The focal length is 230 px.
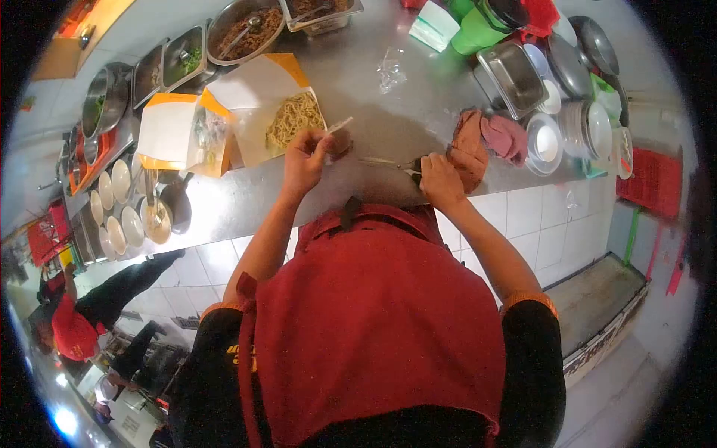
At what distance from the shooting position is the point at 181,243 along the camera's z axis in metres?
0.609

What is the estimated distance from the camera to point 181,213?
0.576 m

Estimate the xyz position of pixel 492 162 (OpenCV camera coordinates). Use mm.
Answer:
(355, -159, 496)

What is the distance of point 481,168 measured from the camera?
0.490 m

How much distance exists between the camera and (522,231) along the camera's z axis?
1.474 meters

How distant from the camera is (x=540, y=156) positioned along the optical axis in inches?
16.41

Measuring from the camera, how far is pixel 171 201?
0.553m

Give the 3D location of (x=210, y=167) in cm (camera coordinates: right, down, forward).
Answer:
(-38.1, -15.5, 51.2)

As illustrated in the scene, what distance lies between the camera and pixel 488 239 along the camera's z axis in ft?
1.242

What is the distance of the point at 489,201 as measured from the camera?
1460 millimetres

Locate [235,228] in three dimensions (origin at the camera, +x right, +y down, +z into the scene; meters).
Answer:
(-0.327, 0.008, 0.579)

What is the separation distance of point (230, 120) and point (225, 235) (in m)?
0.331

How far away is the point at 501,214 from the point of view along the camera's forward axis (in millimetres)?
1451
